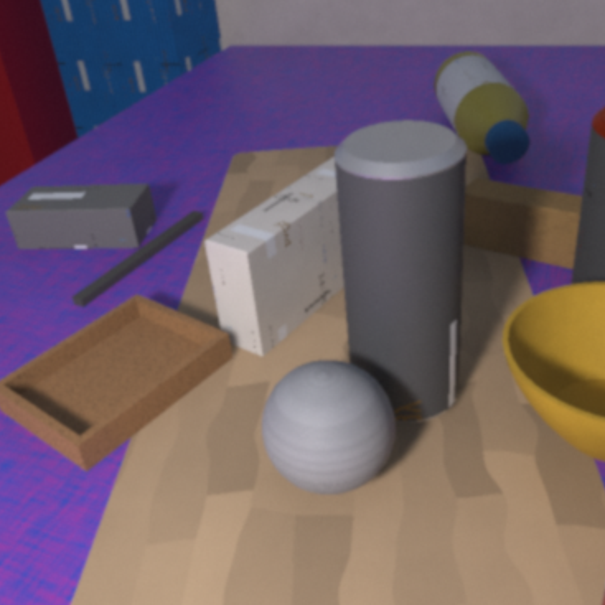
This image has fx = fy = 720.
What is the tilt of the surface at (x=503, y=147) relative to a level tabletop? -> ~90°
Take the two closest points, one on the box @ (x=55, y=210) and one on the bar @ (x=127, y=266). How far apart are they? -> ~1 cm
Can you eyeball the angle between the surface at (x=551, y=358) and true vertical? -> ~34°
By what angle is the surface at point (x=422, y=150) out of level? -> ~1°
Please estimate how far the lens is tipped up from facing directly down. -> ~56°
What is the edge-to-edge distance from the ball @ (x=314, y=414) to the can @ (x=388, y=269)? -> ~1 cm
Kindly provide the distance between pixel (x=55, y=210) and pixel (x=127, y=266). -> ~8 cm
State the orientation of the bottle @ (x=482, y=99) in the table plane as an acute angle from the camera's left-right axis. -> ~89°
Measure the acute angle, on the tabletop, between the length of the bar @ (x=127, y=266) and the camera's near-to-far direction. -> ~34°
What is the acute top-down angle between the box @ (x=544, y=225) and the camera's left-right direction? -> ~35°
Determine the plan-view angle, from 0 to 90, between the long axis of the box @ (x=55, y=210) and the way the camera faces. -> ~78°
